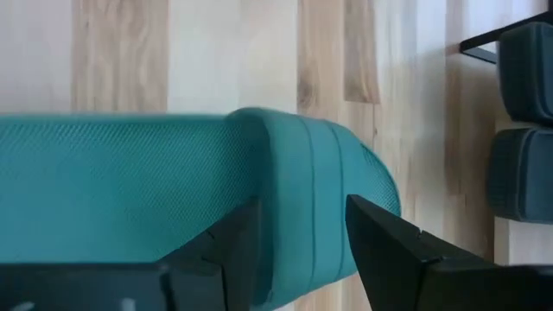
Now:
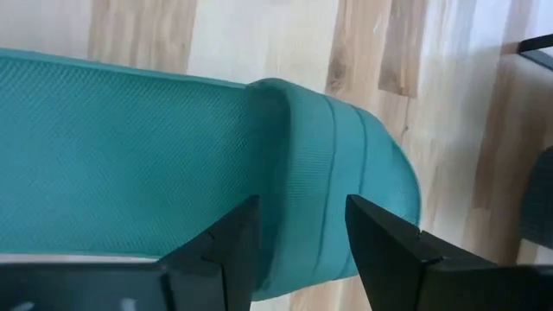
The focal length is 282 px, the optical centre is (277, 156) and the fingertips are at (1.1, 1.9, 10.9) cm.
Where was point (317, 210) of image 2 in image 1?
[309, 219]
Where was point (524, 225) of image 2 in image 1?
[492, 204]
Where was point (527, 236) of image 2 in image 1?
[497, 212]
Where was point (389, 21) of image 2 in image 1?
[344, 40]
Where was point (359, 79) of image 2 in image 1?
[326, 95]
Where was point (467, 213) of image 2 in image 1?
[444, 201]
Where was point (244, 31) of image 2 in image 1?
[215, 67]
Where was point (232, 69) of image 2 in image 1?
[208, 103]
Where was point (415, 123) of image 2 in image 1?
[382, 126]
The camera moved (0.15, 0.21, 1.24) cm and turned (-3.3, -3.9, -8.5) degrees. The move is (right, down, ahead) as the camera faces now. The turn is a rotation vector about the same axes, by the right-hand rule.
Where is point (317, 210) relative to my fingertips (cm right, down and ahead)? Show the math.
Same point in image 1: (309, 219)
Lens distortion: small
Corrected for the turn = (309, 219) rotated by (3.3, 3.9, 8.5) degrees = (320, 208)
Parallax in x = 320 − 317 = 3 px, too small to triangulate
Depth ≈ 12.7 cm
Right of the camera = (x − centre x) × depth / focal length = (317 − 277) × 12.7 / 282 = 1.8 cm
Down from the camera = (y − centre y) × depth / focal length = (210 − 156) × 12.7 / 282 = 2.4 cm
Offset = (right, down, depth) − fingertips = (1.8, 2.4, 12.7) − (1.1, 1.9, 10.9) = (0.7, 0.5, 1.8) cm
Would the fingertips close on that exact spot? maybe
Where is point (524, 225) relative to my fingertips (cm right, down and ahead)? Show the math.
Same point in image 1: (492, 204)
Lens distortion: small
Corrected for the turn = (492, 204) rotated by (3.3, 3.9, 8.5) degrees = (512, 224)
Parallax in x = 512 − 524 = -12 px
Pixels from centre = 512 − 277 = 235 px
Depth = (focal length × move right − pixels from centre × move ahead) / parallax = (282 × 0.15 − 235 × 1.24) / (-12) = (42.3 − 291.4) / (-12) = -249.1 / (-12) = 20.8 cm
Right of the camera ≈ 18.4 cm
Down from the camera ≈ 5.2 cm
Offset = (right, down, depth) − fingertips = (18.4, 5.2, 20.8) − (1.1, 1.9, 10.9) = (17.3, 3.3, 9.9) cm
Would the fingertips close on that exact spot? no
